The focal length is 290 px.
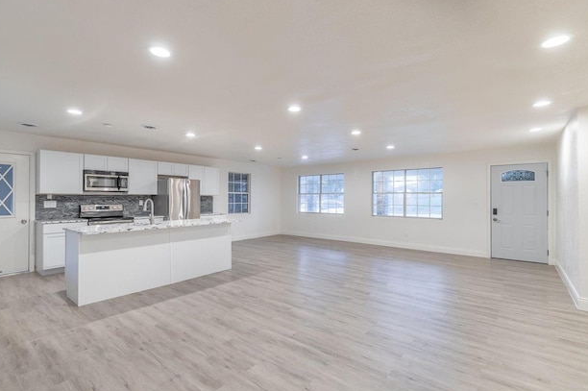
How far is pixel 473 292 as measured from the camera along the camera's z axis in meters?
4.14

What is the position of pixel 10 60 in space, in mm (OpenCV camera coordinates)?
(-2289, -1093, 2308)

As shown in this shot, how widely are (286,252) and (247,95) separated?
4.66m

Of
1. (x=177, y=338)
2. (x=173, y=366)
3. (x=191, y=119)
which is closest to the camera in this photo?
(x=173, y=366)

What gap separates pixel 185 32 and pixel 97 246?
10.3 ft

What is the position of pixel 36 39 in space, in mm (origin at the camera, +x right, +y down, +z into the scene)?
(-1814, -1095, 2012)

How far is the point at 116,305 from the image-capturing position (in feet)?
11.8

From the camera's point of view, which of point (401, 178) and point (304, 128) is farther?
point (401, 178)

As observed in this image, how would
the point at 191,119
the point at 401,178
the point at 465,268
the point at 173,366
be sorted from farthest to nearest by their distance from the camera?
the point at 401,178, the point at 465,268, the point at 191,119, the point at 173,366

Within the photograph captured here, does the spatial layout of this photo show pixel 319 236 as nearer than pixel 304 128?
No

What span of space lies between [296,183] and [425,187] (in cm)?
419

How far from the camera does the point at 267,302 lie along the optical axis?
3741 mm

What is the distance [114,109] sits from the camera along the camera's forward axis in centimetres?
362

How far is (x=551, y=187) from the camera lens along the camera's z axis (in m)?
5.79

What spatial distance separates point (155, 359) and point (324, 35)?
2.86 metres

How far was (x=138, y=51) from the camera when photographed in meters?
2.17

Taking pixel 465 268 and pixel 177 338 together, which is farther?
pixel 465 268

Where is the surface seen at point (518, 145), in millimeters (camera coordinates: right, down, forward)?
(4714, -1051, 6061)

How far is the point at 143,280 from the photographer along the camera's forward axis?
13.8ft

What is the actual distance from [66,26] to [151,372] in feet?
8.30

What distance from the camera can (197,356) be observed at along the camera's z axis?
2478 millimetres

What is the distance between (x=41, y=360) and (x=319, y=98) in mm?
3508

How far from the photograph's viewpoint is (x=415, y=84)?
2778 mm
